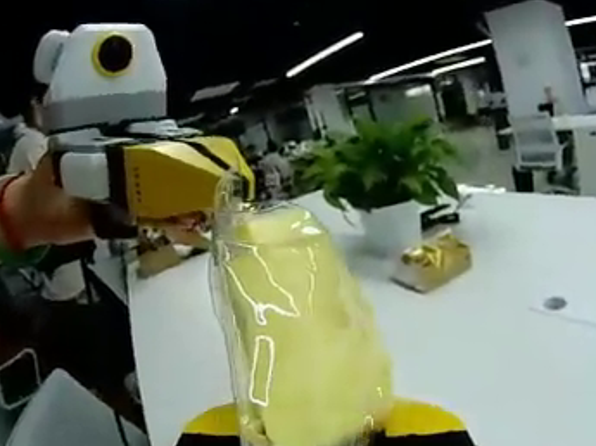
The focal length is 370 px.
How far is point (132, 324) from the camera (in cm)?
87.9
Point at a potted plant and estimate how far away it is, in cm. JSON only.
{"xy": [387, 172], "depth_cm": 78.6}
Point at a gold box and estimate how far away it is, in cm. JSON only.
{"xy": [431, 263], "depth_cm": 65.6}
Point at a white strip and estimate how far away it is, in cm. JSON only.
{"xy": [346, 42], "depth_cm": 505.5}
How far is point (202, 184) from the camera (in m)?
0.116
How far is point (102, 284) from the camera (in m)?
1.094
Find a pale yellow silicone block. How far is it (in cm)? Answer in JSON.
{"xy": [292, 341], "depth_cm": 9.2}
